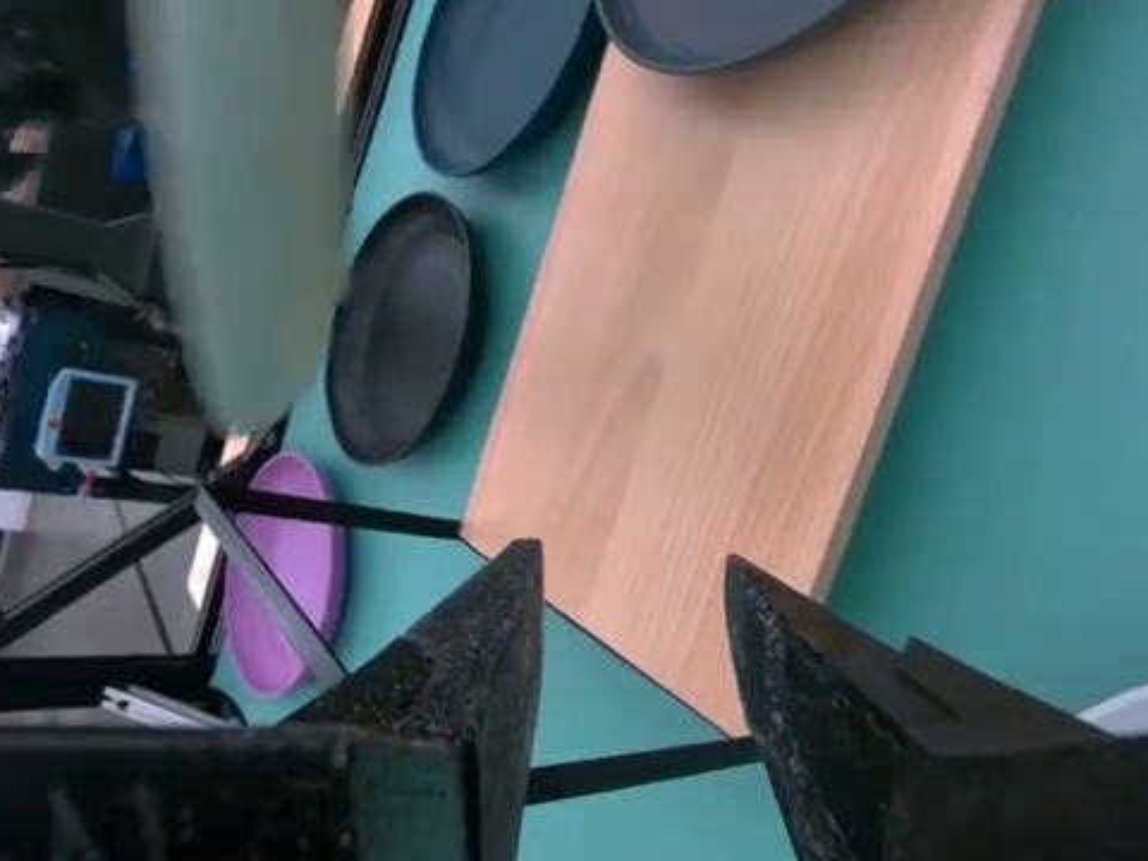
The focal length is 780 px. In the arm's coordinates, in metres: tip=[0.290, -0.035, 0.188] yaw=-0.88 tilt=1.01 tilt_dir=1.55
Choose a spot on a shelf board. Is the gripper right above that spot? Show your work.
Shelf board: at (761, 312)
Spot straight below the gripper: (1090, 590)
Offset right in the image ≈ -0.084 m
Offset up in the image ≈ 0.104 m
Image right, in the arm's axes = (cos(yaw), sin(yaw)) = (cos(-0.88), sin(-0.88)) = (0.637, -0.771)
Image up, in the arm's axes = (-sin(yaw), cos(yaw)) = (0.771, 0.637)
Move = offset right × image right + offset up × image up = -0.084 × (0.637, -0.771) + 0.104 × (0.771, 0.637) = (0.027, 0.131) m
Goal = tip + move = (0.290, -0.035) + (0.027, 0.131) = (0.317, 0.096) m
Distance to move = √(0.027² + 0.131²) = 0.134 m
Lined up (within 0.02 m)? 0.134 ≥ 0.02, so no
